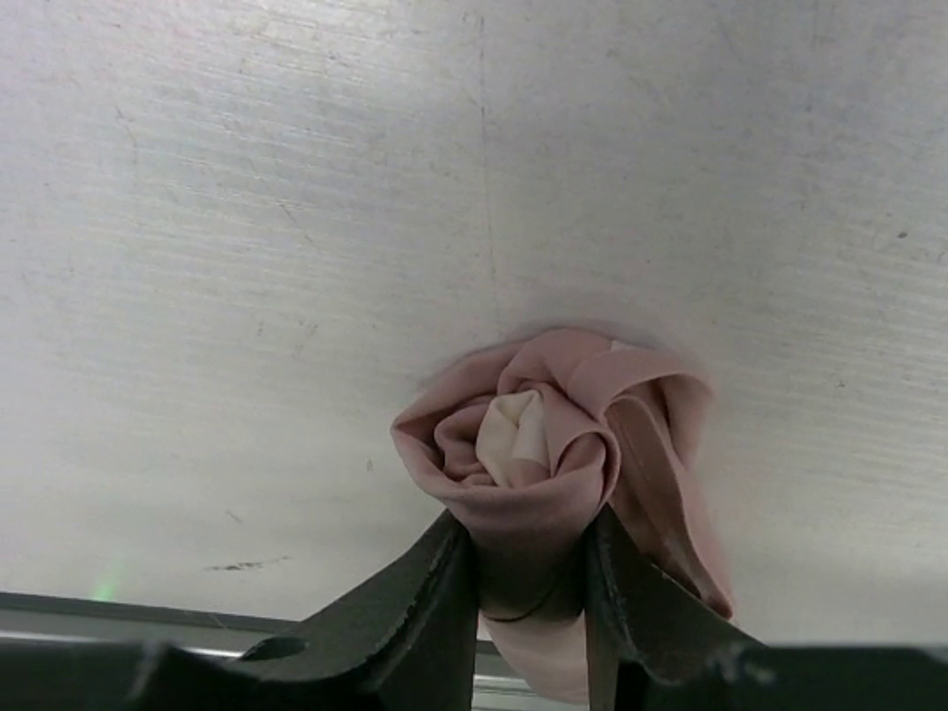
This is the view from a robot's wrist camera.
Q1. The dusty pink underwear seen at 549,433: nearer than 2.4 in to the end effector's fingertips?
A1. Yes.

